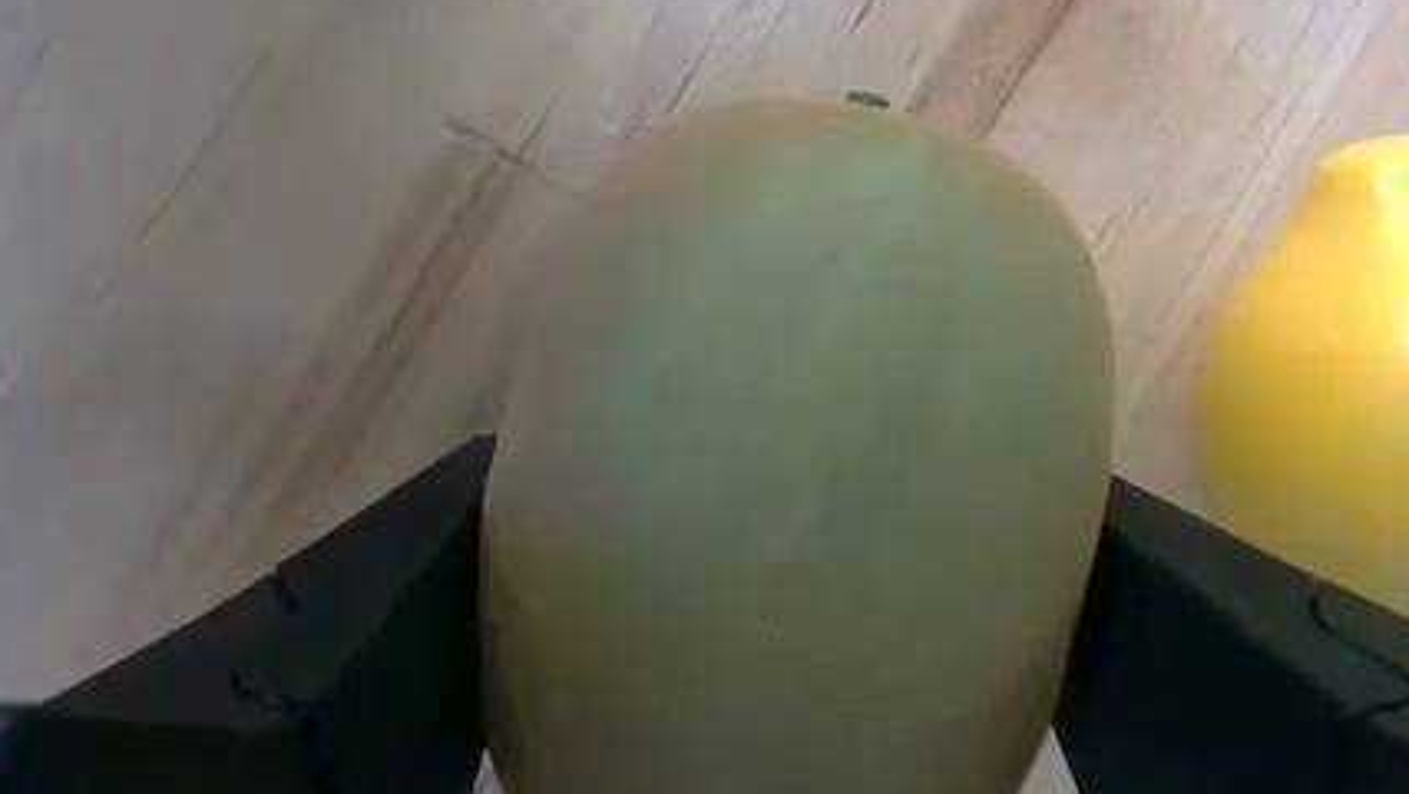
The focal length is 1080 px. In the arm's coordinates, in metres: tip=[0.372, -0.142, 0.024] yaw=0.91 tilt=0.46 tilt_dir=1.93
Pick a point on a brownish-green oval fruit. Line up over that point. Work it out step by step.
Brownish-green oval fruit: at (795, 504)
Where the gripper would land: (757, 506)
Error right in the image ≈ -0.009 m, ignoring height (the point only appears right of the landing spot because of the viewpoint)
Error up in the image ≈ 0.005 m
Image right, in the arm's axes = (cos(yaw), sin(yaw)) = (cos(0.91), sin(0.91)) = (0.614, 0.790)
Image up, in the arm's axes = (-sin(yaw), cos(yaw)) = (-0.790, 0.614)
Move = error right * image right + error up * image up = -0.009 * (0.614, 0.790) + 0.005 * (-0.790, 0.614) = (-0.009, -0.004) m
New position = tip + move = (0.372, -0.142) + (-0.009, -0.004) = (0.363, -0.146) m
Distance to move = sqrt((-0.009)^2 + (-0.004)^2) = 0.010 m
Already lined up (within 0.02 m)? 0.010 < 0.02, so yes
